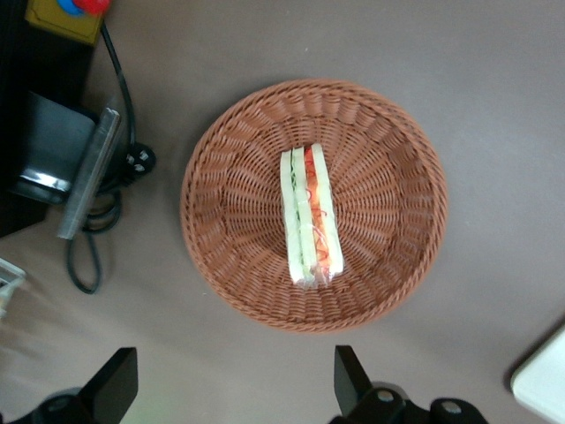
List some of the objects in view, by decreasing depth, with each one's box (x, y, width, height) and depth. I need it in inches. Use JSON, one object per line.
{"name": "brown wicker basket", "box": [181, 80, 266, 252], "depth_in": 15.7}
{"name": "wrapped sandwich", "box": [280, 144, 63, 144], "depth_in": 12.4}

